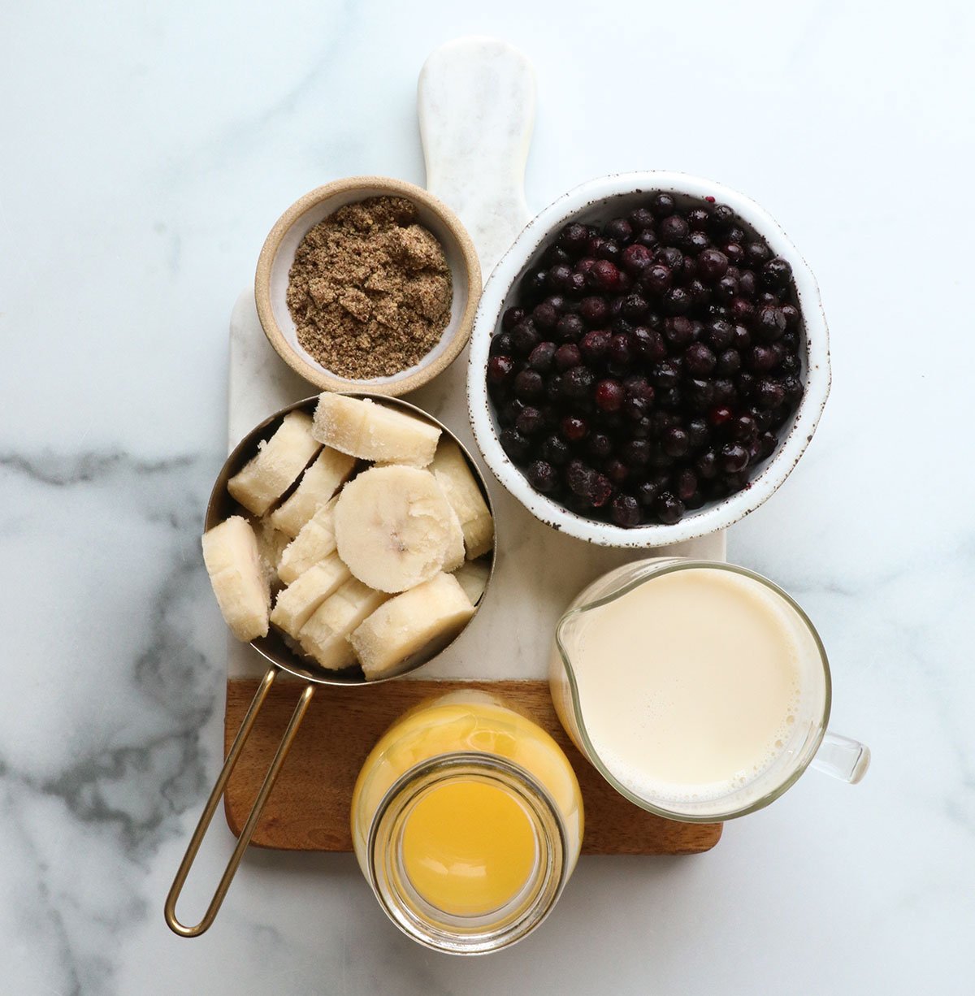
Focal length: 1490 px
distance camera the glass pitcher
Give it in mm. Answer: 485 mm.
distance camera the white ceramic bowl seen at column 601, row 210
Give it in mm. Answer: 498 mm.
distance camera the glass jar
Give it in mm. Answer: 479 mm.
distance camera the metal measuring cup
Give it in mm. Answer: 497 mm.
